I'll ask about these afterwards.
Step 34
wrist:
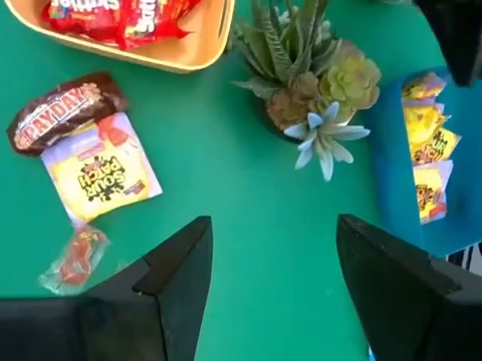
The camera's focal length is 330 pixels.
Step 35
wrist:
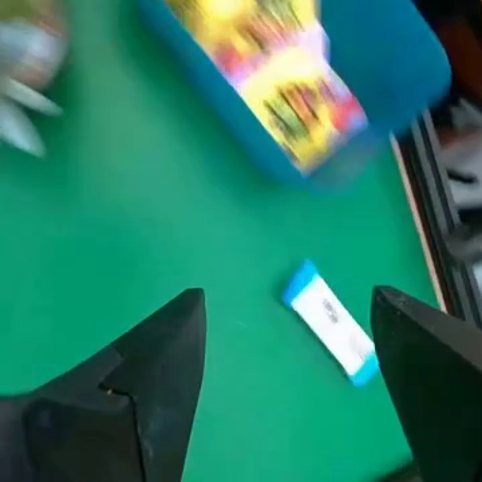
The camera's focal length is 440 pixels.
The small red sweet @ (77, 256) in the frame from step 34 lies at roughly 28.8 cm from the camera.
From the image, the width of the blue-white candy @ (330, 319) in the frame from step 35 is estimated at 2.9 cm.
